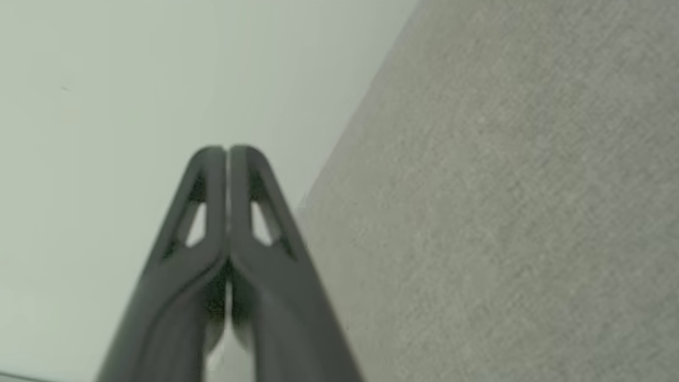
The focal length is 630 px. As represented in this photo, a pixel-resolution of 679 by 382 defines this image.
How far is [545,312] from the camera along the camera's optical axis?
23.6 centimetres

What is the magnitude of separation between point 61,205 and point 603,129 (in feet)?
2.310

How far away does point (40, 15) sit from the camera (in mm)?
596

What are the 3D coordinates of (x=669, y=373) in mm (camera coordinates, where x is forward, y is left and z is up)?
(192, -89, -49)

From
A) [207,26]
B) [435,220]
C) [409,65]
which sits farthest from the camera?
[207,26]

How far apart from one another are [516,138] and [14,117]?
0.607 meters

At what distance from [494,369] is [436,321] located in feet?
0.149

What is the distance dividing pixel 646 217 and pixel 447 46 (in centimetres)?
17.1

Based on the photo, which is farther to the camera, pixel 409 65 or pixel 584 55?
pixel 409 65

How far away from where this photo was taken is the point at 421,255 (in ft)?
1.052

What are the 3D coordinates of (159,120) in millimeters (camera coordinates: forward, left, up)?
(698, 207, 82)

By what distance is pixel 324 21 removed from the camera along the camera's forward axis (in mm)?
636

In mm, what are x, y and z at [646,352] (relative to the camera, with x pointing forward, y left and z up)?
(200, -86, -45)

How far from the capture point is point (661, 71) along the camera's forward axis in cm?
21.3

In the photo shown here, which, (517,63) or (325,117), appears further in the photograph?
(325,117)

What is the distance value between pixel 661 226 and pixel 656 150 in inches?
0.93

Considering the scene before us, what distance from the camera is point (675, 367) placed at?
191 mm

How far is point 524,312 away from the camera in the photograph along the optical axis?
246 mm

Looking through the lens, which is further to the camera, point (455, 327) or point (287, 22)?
point (287, 22)

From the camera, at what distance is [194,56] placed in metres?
0.647

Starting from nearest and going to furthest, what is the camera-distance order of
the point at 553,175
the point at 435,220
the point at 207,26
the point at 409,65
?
the point at 553,175, the point at 435,220, the point at 409,65, the point at 207,26

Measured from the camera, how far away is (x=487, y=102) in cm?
30.0
